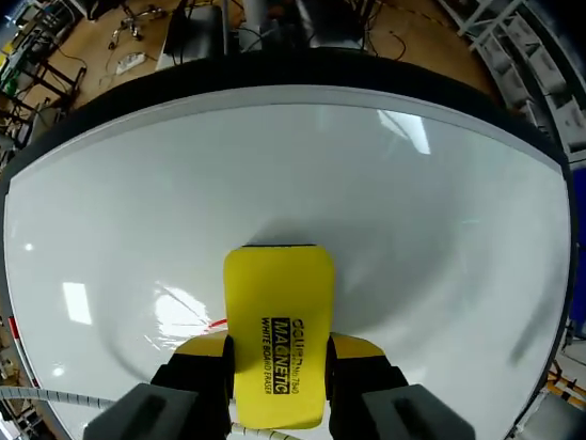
### What's the depth of the yellow eraser at [280, 308] in this frame?
around 9.3 centimeters

### Find the distance between the surface at [193, 276] and the camera.
around 12.0 centimeters

### From the camera, how far is the surface at [293, 179]?
around 12.6 centimeters

### Need depth of the surface at [401, 130] from the camera.
around 13.2 centimeters

### Who is nearer to the camera, the surface at [428, 250] or the surface at [249, 301]?
the surface at [249, 301]

### Which is at a greater distance from the camera, the surface at [176, 116] or the surface at [377, 408]?
the surface at [176, 116]

